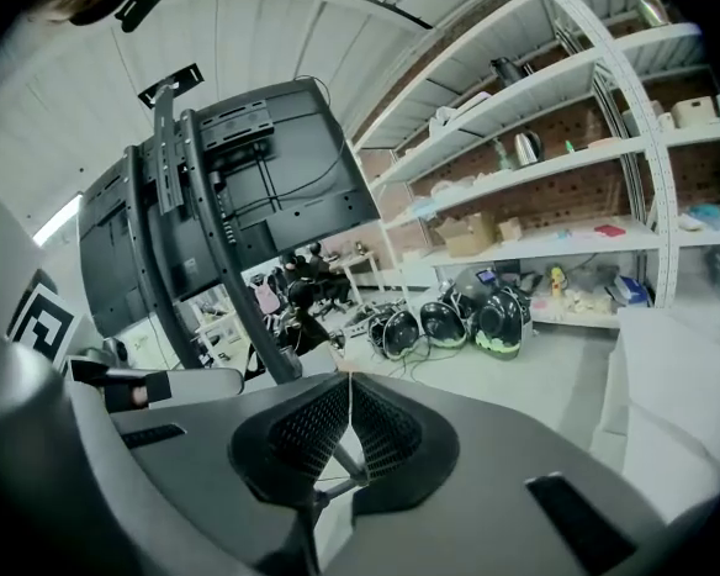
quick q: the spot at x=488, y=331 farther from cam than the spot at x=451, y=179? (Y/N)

N

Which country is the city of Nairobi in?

Nairobi is in Kenya.

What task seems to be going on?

unclear; the gripper isn't holding anything

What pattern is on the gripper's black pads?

a perforated mesh pattern

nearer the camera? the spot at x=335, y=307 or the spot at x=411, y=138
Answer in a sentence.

In the depth comparison of the spot at x=335, y=307 and the spot at x=411, y=138, the closer one is the spot at x=411, y=138.

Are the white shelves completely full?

No, the shelves are only partly filled, with plenty of empty space.

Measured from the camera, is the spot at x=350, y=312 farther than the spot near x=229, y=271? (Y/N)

Y

